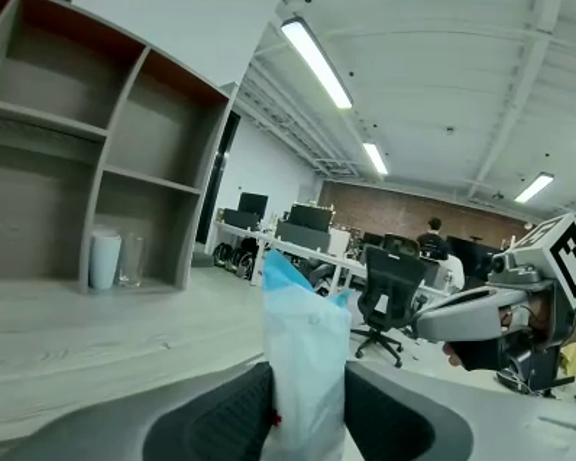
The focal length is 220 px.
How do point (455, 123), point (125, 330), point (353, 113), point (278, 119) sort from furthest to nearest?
point (278, 119) → point (353, 113) → point (455, 123) → point (125, 330)

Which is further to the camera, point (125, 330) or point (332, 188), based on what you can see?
point (332, 188)

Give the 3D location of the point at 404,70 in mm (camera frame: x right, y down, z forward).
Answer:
(1192, -1763, 1900)

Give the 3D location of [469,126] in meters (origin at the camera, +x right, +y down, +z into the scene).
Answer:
(2.327, -1.450, 2.210)

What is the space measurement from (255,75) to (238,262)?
9.043 ft

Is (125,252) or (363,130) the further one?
(363,130)

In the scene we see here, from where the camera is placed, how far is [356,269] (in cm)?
223.4

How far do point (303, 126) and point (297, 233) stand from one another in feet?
6.86

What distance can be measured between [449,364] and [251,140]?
15.234ft

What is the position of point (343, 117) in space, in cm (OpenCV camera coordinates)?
(77.9, -165.8, 296.8)

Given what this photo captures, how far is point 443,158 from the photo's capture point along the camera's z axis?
3236 millimetres

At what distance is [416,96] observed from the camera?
2.20 m

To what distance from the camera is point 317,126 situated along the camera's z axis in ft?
12.04

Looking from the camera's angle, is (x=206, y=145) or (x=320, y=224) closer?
(x=206, y=145)

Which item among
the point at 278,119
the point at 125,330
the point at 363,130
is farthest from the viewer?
the point at 278,119

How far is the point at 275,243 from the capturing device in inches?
113.53

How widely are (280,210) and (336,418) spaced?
4.92m

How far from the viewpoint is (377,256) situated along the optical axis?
1.73m

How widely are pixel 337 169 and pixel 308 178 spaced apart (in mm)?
810

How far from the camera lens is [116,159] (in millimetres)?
475

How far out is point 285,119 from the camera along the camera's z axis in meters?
3.87

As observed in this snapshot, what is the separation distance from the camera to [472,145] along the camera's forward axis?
2.52 m

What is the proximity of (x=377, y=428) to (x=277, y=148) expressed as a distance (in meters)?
4.88
